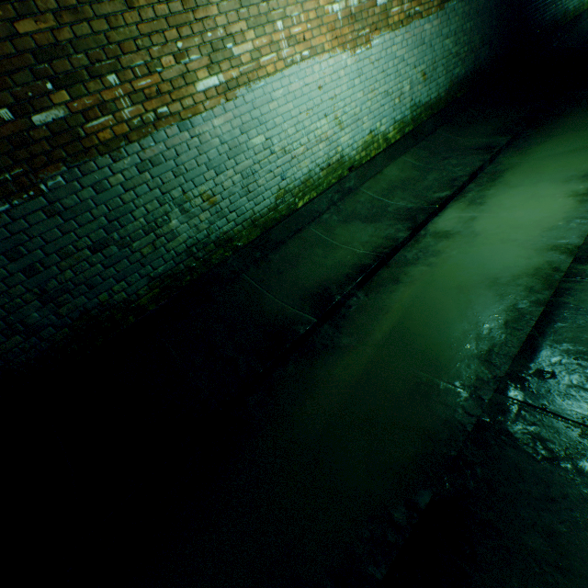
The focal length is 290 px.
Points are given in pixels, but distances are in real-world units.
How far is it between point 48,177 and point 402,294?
356 centimetres

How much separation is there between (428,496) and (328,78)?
5.02 metres

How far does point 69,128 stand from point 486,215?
4.58m

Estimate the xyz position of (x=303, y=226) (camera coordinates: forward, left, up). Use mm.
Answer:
(4430, -145, 1017)

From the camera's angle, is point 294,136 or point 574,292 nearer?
point 574,292

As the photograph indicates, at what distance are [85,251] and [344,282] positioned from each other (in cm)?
274

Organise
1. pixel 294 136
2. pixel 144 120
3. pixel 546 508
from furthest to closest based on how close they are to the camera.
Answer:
pixel 294 136 → pixel 144 120 → pixel 546 508

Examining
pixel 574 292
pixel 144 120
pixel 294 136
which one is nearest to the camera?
pixel 574 292

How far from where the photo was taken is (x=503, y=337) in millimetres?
2252

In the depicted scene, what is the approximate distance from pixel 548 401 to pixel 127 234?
3769 mm

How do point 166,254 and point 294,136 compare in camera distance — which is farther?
point 294,136

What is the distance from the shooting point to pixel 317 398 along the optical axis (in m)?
2.46

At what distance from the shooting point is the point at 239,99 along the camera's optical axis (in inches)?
140

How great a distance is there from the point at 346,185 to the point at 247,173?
5.85 ft

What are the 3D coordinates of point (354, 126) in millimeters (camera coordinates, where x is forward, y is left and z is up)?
(4789, -980, 2731)

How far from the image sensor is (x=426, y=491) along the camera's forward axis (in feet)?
5.48

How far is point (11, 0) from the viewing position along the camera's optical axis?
2.22 m

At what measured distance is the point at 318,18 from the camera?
3941 millimetres

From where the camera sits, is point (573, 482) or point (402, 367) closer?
point (573, 482)

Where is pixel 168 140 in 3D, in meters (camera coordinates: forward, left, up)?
(3.19, 1.36, 1.67)

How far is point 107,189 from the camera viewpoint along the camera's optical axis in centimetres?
296

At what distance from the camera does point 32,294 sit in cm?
278

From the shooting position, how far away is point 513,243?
3.06 m
